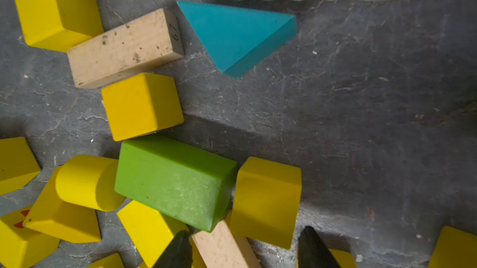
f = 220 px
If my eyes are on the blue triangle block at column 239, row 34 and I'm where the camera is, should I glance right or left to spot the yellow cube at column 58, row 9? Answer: Left
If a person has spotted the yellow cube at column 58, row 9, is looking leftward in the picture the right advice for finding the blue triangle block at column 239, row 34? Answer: No
